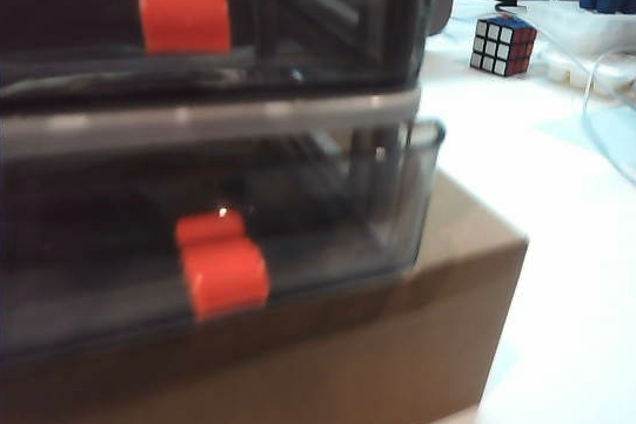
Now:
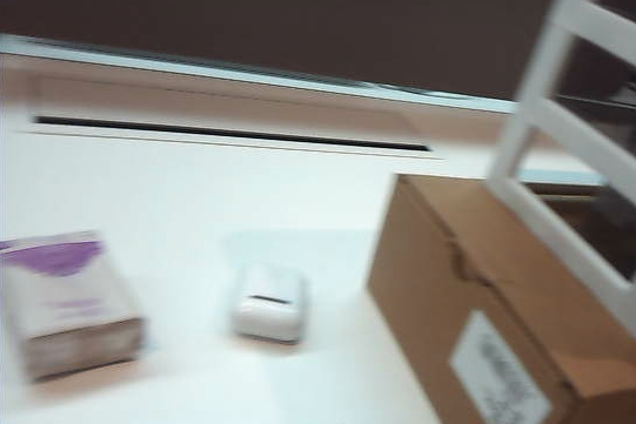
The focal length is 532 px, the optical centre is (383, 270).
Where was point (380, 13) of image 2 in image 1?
out of view
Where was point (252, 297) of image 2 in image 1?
out of view
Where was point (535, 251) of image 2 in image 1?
out of view
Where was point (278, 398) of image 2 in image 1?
out of view
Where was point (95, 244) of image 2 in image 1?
out of view
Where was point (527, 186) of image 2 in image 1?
out of view
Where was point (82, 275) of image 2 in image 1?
out of view
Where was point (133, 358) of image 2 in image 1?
out of view
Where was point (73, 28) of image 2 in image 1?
out of view
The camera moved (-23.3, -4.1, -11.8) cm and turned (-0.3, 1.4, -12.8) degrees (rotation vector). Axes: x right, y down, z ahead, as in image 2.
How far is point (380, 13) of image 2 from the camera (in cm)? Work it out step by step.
Match in image 1: out of view, so can't triangulate
Depth by eye ~ 58.4 cm
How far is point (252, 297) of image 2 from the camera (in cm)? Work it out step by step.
Match in image 1: out of view, so can't triangulate
Depth by eye ~ 29.6 cm
